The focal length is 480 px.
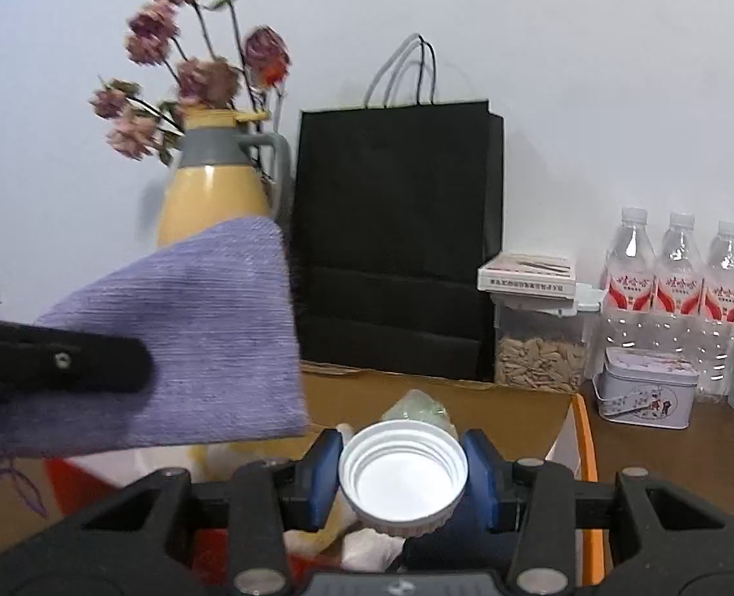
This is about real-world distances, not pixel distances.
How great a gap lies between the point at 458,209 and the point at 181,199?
0.302 metres

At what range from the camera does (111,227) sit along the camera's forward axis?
94.2cm

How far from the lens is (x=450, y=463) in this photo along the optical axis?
125 mm

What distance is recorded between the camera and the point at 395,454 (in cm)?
13.0

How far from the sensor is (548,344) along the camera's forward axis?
1.558 feet

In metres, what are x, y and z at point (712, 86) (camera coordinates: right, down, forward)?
(0.424, -0.276, 0.445)

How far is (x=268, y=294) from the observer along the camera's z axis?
0.624 feet

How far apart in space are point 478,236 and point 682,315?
0.861ft

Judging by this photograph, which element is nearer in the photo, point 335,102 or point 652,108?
point 652,108

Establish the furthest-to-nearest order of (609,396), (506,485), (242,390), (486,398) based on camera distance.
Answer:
(609,396), (486,398), (242,390), (506,485)

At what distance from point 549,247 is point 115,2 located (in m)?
1.078

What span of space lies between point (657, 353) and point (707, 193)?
215mm

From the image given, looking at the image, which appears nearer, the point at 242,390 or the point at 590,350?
the point at 242,390

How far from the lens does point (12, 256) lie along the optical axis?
120.4 cm

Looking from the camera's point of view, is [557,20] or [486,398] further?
[557,20]

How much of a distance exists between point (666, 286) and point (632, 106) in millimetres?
229

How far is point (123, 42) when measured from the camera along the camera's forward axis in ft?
2.800

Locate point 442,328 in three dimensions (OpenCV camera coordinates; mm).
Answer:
(85, 34, 534)

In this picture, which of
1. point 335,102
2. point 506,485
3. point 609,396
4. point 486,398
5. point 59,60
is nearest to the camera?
point 506,485

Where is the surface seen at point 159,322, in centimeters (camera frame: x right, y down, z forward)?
(-7.5, 0.8, 16.2)

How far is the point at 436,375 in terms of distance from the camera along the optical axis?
0.542 m

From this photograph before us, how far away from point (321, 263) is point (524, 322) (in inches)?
10.27

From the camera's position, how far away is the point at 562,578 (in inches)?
2.08
